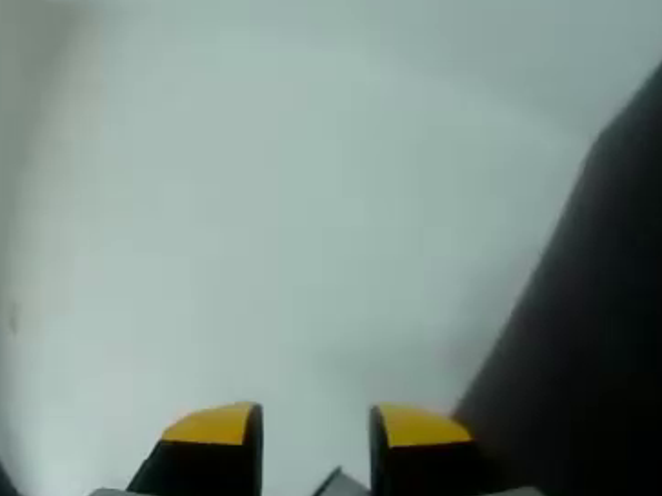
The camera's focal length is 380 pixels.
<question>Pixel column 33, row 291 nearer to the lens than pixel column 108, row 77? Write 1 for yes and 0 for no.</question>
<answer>0</answer>
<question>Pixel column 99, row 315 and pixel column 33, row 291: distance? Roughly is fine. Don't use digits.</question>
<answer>forty-six centimetres</answer>
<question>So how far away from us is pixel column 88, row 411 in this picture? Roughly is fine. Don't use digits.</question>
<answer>ninety-six centimetres</answer>
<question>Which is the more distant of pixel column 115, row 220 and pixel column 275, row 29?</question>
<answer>pixel column 115, row 220</answer>
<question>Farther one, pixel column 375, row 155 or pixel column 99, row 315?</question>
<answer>pixel column 99, row 315</answer>
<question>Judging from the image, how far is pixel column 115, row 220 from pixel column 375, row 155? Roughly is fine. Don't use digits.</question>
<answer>sixty-eight centimetres</answer>
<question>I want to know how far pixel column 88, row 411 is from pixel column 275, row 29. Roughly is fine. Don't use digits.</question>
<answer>one hundred nineteen centimetres</answer>
